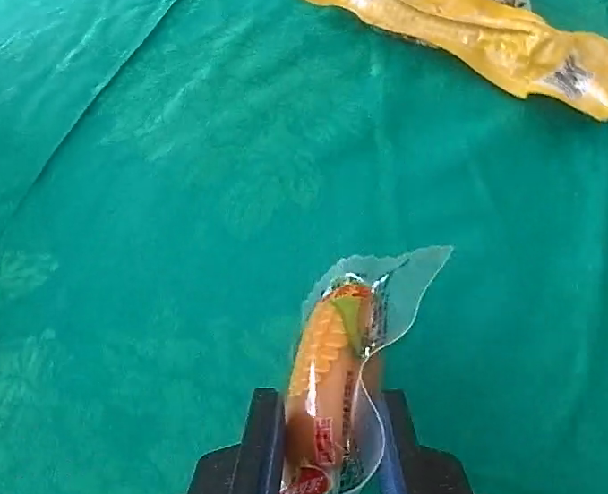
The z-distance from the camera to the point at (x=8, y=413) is 7in.
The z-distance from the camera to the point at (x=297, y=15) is 11in.
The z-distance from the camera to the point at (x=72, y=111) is 10in.
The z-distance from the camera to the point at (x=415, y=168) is 8in.
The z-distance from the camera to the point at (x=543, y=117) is 8in.
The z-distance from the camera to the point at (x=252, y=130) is 9in.
